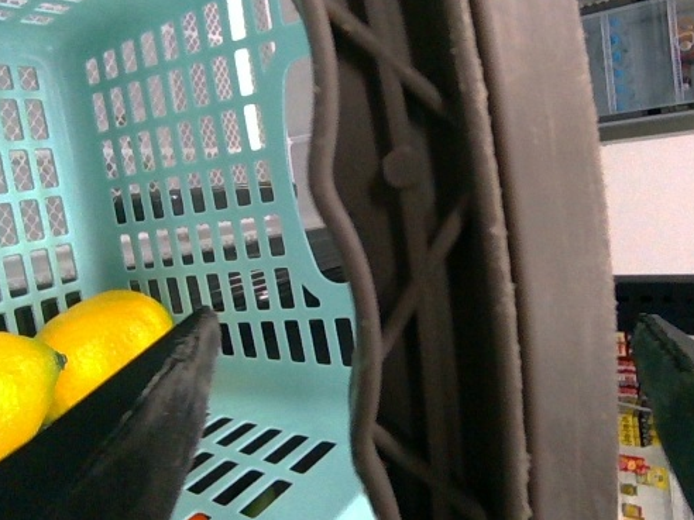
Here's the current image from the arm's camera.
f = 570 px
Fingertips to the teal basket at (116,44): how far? 0.268 m
